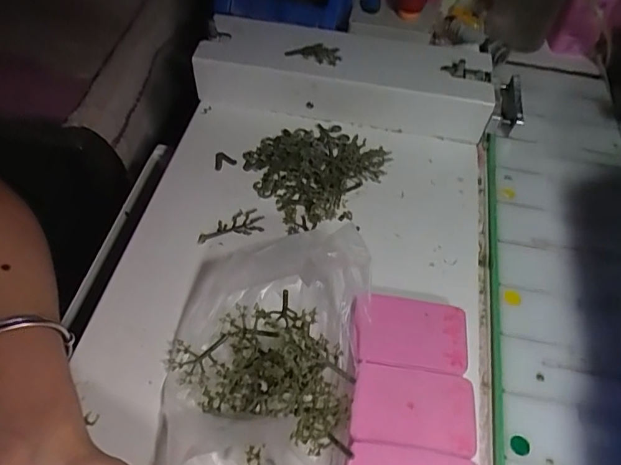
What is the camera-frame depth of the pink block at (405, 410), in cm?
27.8
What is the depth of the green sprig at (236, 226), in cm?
36.3
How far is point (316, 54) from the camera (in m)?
0.410
